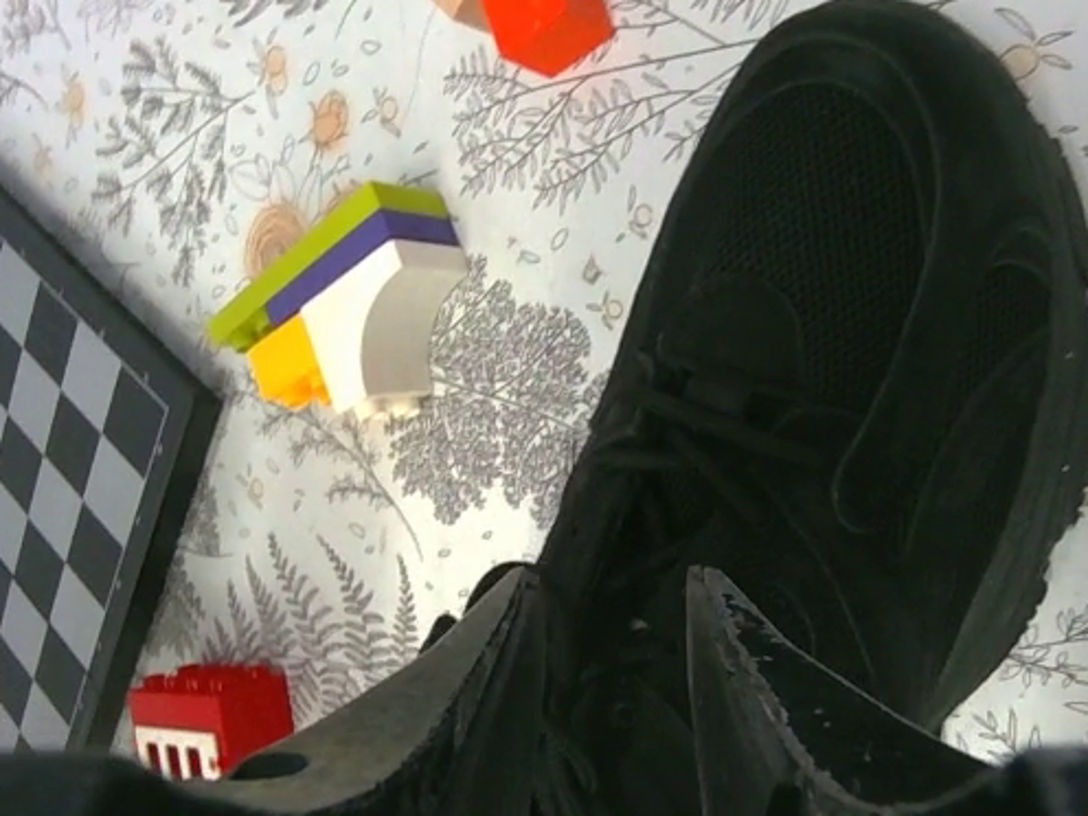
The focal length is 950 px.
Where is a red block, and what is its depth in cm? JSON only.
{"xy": [211, 711], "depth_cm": 36.2}
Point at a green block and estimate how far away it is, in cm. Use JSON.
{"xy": [238, 325], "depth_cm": 33.0}
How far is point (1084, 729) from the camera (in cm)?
22.6
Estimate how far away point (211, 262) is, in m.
0.385
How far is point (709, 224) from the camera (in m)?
0.191
